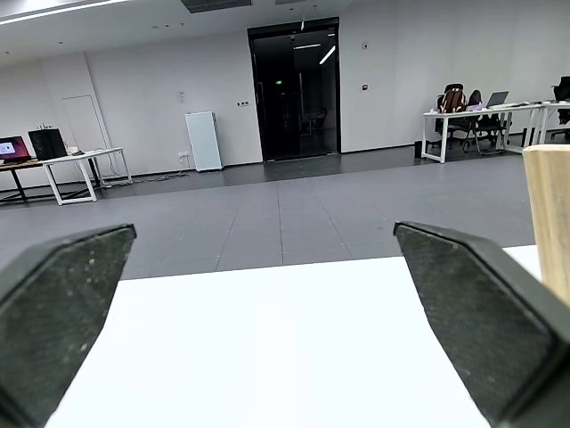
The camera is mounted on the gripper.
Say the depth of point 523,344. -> It's about 1.9 inches away.
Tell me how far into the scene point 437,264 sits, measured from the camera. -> That's 3.0 inches.
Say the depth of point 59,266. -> 2.5 inches from the camera.
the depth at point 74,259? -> Roughly 2.7 inches from the viewpoint.
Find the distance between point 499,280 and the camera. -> 2.2 inches or so.
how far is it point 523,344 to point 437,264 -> Roughly 1.1 inches.
